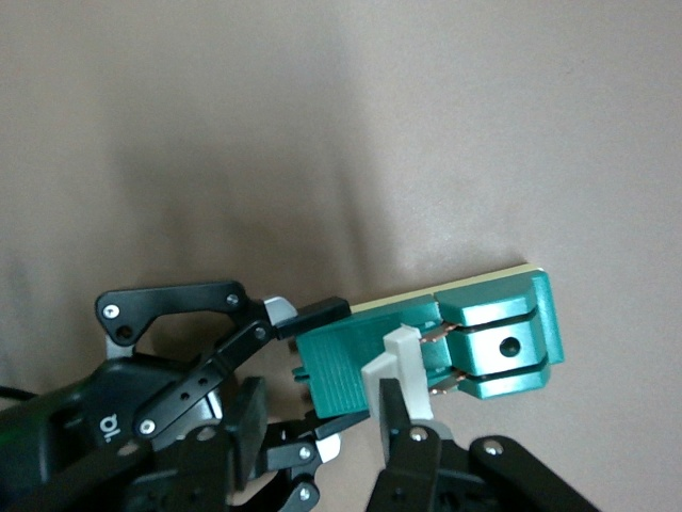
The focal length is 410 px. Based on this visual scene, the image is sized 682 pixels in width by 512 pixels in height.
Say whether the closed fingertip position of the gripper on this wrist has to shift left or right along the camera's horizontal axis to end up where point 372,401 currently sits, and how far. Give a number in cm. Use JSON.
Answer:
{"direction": "right", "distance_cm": 2.2}

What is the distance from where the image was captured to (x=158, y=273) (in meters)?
0.23

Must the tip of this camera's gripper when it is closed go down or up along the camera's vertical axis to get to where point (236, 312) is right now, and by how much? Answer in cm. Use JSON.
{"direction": "up", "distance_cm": 3.5}

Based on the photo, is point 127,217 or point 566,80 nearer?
point 566,80

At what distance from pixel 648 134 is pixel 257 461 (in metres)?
0.24

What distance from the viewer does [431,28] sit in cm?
20.3

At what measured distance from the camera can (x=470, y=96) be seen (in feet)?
0.67

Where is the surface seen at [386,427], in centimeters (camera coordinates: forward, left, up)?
(13.1, -1.3, -5.4)

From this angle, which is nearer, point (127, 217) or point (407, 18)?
point (407, 18)

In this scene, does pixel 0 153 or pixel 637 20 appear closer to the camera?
pixel 637 20

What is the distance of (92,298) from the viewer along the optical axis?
23.0cm

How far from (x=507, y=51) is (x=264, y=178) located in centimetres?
13.7

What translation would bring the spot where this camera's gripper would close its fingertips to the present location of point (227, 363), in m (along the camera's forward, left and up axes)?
(0.016, 0.040, 0.014)

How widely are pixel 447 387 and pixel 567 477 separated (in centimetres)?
10.5

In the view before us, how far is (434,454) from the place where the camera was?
10.6 cm

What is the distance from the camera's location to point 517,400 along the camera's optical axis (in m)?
0.22

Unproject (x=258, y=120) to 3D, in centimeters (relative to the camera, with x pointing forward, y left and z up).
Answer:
(21.4, 4.4, 7.1)

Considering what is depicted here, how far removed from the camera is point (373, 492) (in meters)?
0.09

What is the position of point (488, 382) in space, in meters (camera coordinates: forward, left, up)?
(0.173, -0.061, -0.052)

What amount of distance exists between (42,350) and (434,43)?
0.895ft

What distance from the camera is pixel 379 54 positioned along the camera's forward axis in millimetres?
206

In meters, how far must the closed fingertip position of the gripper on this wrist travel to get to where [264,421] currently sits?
0.03

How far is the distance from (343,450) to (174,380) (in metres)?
0.11

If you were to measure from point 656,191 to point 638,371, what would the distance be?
93mm

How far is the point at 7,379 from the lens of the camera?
0.784 ft
